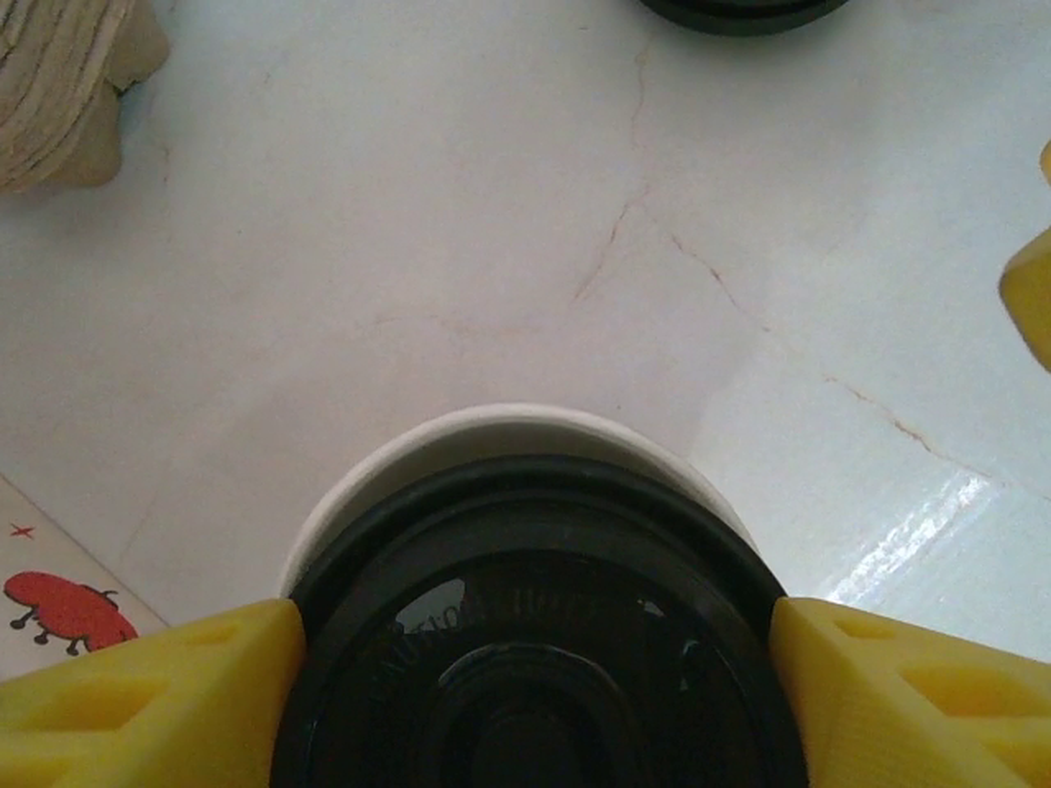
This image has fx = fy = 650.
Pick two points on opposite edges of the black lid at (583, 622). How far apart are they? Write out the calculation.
Real size ≈ 6.5 cm
Opposite edges: (306, 622), (769, 622)
Size in pixels = 769 - 306 = 463 px
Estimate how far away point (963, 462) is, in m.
0.19
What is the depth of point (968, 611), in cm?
18.8
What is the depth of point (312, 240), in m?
0.21
